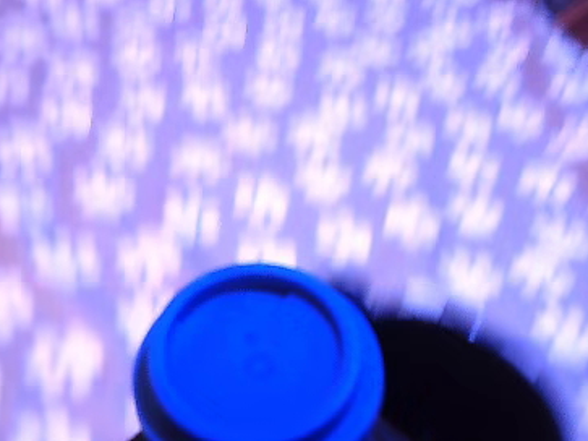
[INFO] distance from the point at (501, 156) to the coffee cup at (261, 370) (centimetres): 41
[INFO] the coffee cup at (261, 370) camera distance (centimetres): 10
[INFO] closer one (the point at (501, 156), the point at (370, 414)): point at (370, 414)
